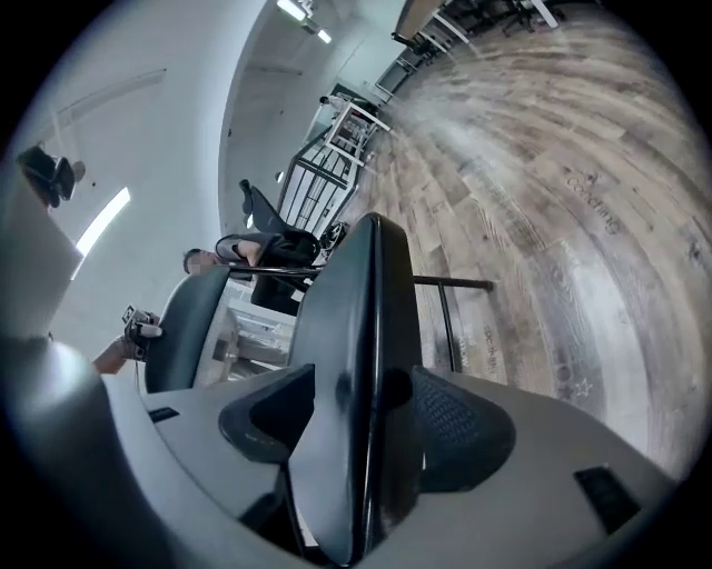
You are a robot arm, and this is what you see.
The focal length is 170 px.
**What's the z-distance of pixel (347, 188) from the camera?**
About 230.4 cm.

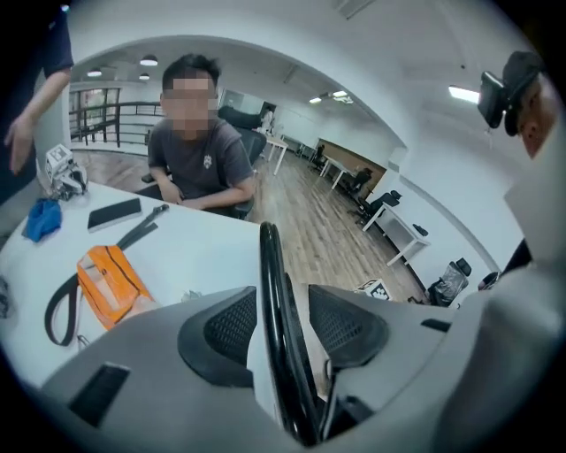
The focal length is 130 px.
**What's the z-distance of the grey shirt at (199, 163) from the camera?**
About 50.2 cm.

